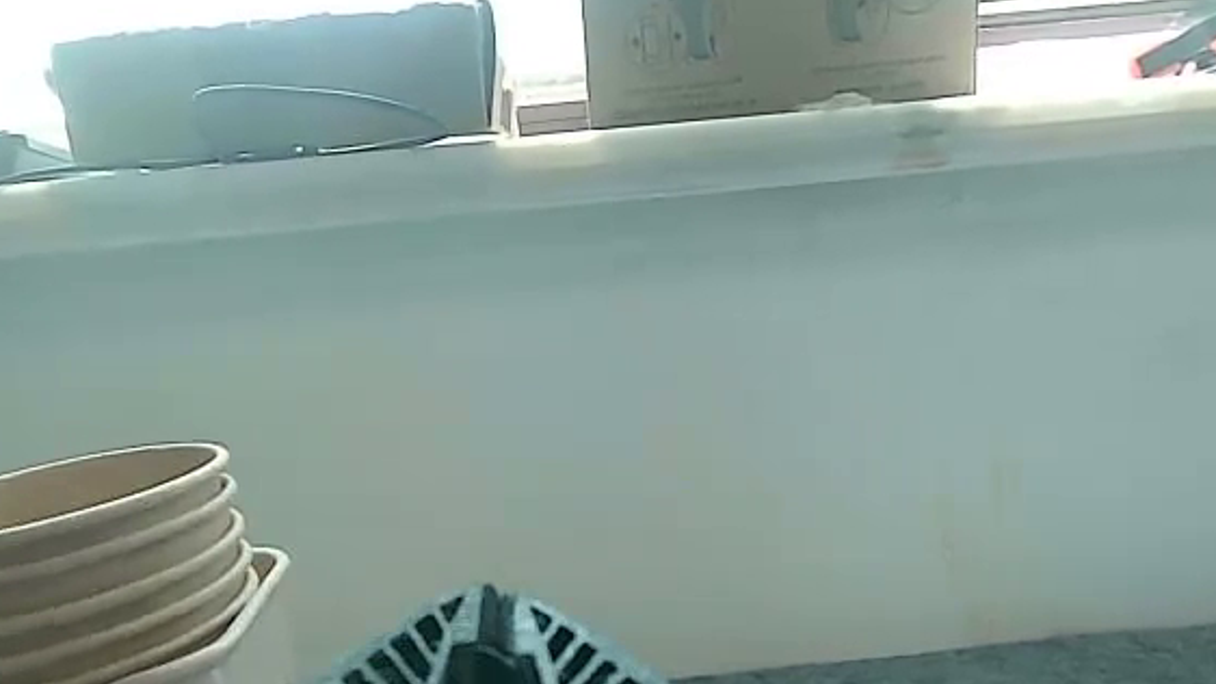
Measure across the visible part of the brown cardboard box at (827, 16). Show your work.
Physical size ≈ 18.8 cm
Opposite edges: (583, 16), (976, 16)
Apparent size = 976 - 583 = 393 px
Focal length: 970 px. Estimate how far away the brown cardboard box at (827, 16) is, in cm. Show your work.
Depth = focal length * physical size / apparent size = 970 * 18.8 / 393 = 46.4 cm
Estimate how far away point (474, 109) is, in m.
0.411
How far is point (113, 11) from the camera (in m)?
0.766
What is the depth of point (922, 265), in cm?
46.8
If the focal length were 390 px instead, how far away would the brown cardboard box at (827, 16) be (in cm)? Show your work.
Depth = focal length * physical size / apparent size = 390 * 18.8 / 393 = 18.7 cm
